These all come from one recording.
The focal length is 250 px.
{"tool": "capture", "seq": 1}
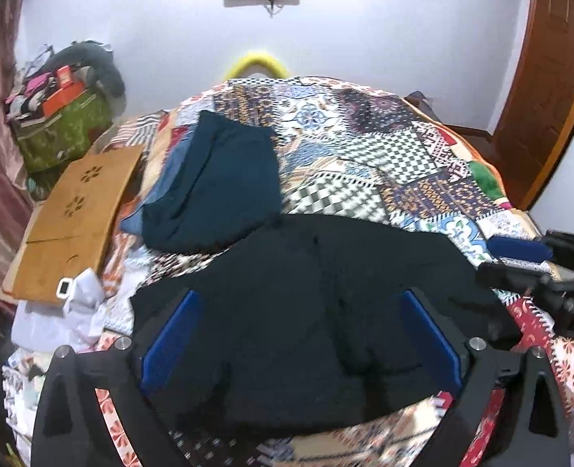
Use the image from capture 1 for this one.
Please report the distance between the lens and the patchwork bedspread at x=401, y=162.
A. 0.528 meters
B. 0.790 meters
A. 0.528 meters
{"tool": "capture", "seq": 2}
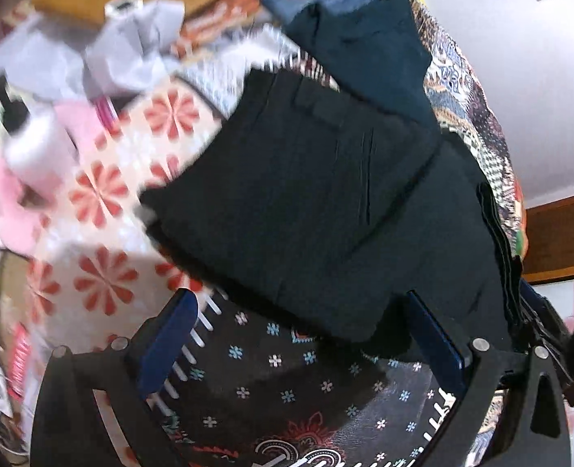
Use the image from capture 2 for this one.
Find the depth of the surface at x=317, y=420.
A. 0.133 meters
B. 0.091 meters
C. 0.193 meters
B. 0.091 meters
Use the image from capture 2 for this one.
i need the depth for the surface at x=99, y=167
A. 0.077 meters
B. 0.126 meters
B. 0.126 meters
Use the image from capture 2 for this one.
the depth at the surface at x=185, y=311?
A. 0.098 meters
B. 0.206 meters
A. 0.098 meters
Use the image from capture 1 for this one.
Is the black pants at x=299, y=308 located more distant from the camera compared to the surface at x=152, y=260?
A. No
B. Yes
A. No
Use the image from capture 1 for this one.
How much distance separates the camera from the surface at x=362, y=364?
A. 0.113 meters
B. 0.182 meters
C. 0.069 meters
B. 0.182 meters
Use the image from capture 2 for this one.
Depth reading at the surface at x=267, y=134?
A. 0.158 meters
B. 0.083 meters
A. 0.158 meters
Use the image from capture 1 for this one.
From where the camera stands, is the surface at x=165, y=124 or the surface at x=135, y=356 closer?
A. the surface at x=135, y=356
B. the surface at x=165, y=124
A. the surface at x=135, y=356
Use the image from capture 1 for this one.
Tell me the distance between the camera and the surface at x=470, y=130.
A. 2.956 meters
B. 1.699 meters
B. 1.699 meters
